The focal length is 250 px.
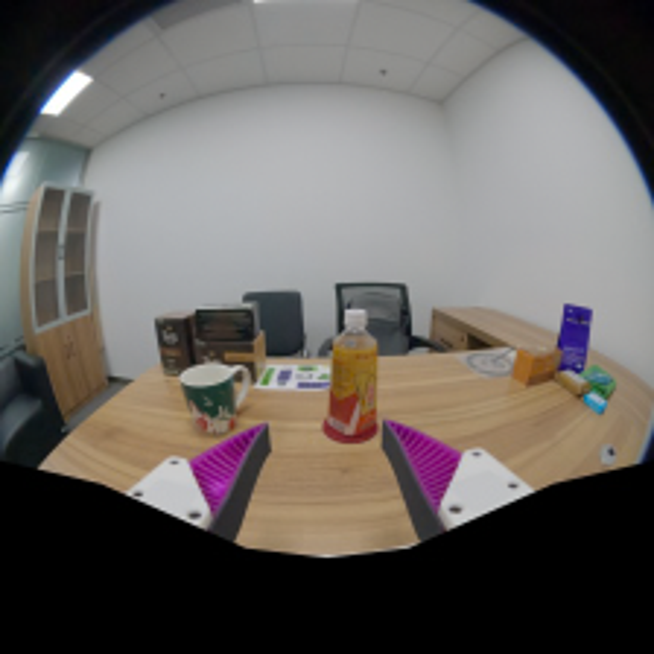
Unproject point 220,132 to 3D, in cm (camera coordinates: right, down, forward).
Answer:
(-79.5, -141.6, 132.6)

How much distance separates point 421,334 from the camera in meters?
1.79

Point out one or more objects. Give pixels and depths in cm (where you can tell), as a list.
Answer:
- bottle (354,381): 32.6 cm
- purple box (573,337)
- worktop (132,439): 28.6 cm
- green mug (211,395): 32.2 cm
- cabinet (65,287)

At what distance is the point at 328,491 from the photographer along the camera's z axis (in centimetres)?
25.2

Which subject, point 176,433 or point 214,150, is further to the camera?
point 214,150

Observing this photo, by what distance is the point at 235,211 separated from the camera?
148.6 cm

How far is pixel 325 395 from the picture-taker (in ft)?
1.61

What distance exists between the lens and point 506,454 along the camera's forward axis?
0.881 feet

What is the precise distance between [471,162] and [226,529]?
2104 mm

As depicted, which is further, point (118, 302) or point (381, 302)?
point (118, 302)

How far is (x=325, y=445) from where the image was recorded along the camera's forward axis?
13.47 inches

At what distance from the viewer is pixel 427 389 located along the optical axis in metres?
0.50

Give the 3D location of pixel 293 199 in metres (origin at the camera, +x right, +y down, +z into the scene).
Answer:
(-0.230, -0.819, 1.513)

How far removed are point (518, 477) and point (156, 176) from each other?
233.9 centimetres

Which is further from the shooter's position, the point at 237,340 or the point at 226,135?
the point at 226,135

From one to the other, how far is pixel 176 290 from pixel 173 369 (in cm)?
127.5

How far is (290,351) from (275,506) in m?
1.25

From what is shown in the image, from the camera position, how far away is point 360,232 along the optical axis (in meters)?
1.60
